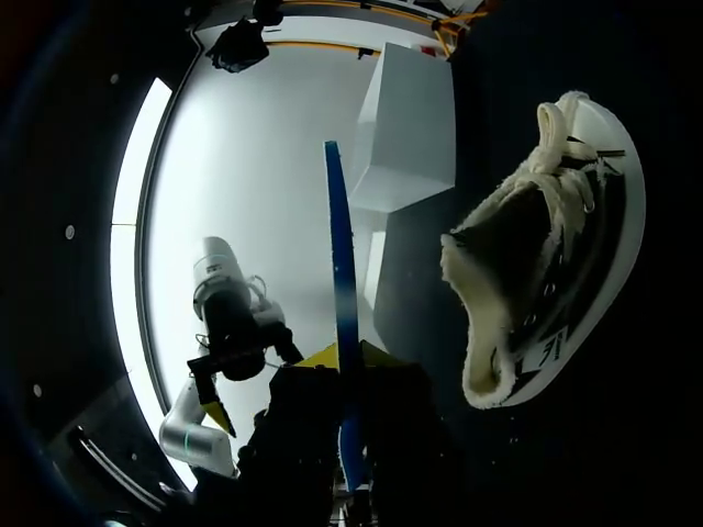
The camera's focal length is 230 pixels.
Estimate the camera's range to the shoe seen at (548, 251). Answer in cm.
8

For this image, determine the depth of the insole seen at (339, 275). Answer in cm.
9

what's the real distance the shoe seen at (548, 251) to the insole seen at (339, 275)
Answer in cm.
10

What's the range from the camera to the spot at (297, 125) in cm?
146

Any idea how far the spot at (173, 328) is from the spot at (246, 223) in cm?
121

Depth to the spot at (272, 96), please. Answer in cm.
139

